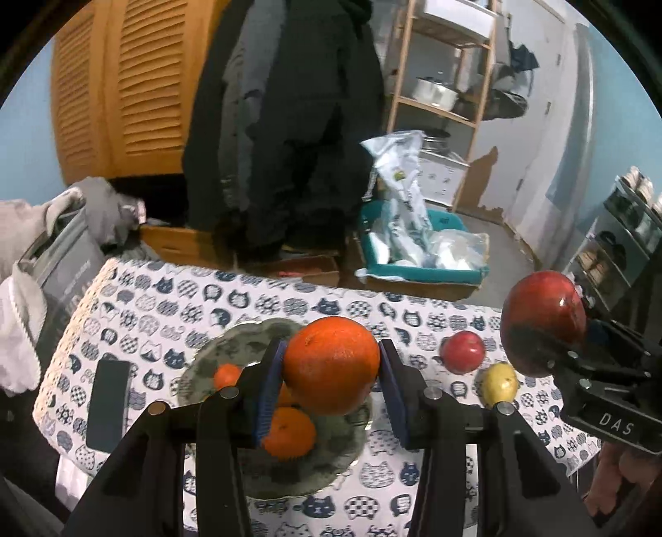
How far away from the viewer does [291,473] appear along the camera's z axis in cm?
24.4

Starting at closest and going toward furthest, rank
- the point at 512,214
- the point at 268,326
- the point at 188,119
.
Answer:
the point at 268,326
the point at 188,119
the point at 512,214

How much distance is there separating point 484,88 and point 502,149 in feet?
3.54

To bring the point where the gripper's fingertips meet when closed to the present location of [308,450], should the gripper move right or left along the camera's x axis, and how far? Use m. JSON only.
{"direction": "left", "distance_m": 0.026}

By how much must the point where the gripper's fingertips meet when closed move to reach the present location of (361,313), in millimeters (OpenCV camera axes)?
(54, 23, 286)

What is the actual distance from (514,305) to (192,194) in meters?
0.68

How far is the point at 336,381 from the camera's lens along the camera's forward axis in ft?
0.31

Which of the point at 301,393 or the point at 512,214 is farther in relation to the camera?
the point at 512,214

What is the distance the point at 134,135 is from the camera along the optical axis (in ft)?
1.63

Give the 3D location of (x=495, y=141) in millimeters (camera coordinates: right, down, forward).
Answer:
(1125, -931, 1258)

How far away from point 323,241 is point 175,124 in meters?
0.58

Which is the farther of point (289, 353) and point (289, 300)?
point (289, 300)

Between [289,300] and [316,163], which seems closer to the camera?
[289,300]

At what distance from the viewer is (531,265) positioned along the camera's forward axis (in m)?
1.37

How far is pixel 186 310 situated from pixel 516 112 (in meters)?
1.11

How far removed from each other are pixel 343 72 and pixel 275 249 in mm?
623

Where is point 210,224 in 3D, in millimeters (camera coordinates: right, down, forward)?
(-312, -145, 609)

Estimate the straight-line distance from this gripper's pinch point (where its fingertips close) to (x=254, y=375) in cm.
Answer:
5.4

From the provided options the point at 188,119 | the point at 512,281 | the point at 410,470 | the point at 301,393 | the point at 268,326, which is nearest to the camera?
the point at 301,393

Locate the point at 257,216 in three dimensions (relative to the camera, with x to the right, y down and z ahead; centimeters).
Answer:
(-16.7, -14.5, 56.1)

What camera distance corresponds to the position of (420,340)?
406 mm

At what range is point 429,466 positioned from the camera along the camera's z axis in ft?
0.15

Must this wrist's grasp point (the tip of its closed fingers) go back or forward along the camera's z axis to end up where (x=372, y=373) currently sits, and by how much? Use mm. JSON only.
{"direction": "back", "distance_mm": 30}

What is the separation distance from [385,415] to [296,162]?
1.655 ft

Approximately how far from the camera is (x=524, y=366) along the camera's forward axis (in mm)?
121

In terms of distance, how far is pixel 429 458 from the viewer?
4.8 cm

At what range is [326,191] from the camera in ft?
2.07
